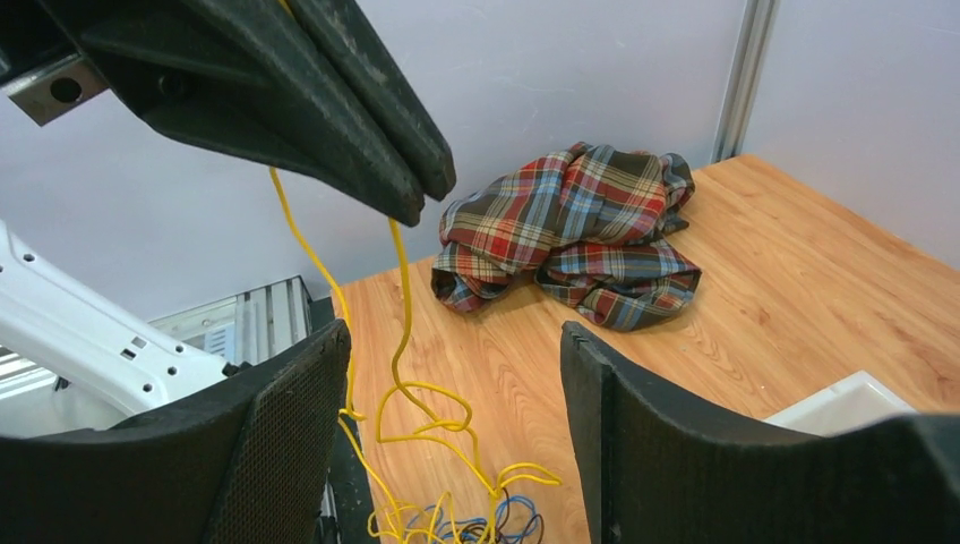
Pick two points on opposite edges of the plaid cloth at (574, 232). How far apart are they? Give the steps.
True size ≈ 27.8 cm
Edges: (442, 217), (668, 244)
Size in the image = √((668 − 442)² + (244 − 217)²) = 228 px
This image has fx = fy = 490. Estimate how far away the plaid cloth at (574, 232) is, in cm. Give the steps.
Depth = focal length × true size / size in the image = 490 × 27.8 / 228 = 59.7 cm
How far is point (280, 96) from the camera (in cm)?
9.4
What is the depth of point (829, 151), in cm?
67.0
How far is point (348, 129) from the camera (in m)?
0.090
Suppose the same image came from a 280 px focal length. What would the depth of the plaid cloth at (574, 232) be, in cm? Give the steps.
Depth = focal length × true size / size in the image = 280 × 27.8 / 228 = 34.1 cm
